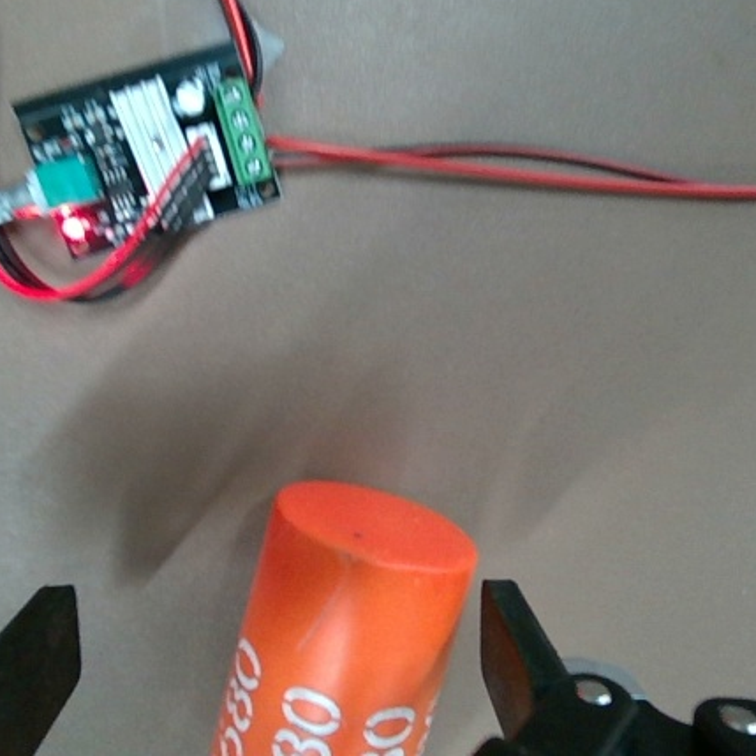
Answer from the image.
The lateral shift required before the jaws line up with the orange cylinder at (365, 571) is 1.8 centimetres right.
